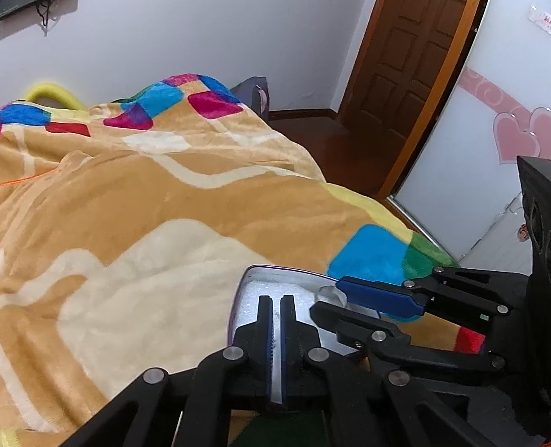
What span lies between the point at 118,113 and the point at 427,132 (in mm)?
1138

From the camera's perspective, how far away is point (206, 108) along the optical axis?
0.55m

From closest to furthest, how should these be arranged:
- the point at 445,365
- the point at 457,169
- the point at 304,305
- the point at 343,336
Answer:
the point at 445,365 → the point at 343,336 → the point at 304,305 → the point at 457,169

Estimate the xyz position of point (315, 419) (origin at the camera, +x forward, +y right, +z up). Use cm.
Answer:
(12.6, 2.5, -12.3)

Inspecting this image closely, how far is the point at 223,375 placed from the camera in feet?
0.21

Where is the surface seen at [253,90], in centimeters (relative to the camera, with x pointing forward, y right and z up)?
(125.0, -11.7, 71.8)

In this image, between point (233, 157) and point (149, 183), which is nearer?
point (149, 183)

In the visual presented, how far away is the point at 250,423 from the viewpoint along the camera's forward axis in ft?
0.40

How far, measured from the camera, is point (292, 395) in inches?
2.37

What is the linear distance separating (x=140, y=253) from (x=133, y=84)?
1.27 meters

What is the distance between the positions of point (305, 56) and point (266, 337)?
1.88 metres

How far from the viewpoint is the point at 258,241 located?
224 millimetres

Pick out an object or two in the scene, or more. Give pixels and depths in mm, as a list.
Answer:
- wooden door [413,45]: 1245 mm

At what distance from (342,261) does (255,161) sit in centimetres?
29.8

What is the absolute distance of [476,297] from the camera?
0.11 meters

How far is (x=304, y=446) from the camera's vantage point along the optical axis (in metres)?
0.11

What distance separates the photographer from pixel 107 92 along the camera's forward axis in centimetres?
95.0

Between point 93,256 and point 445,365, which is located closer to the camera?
point 445,365
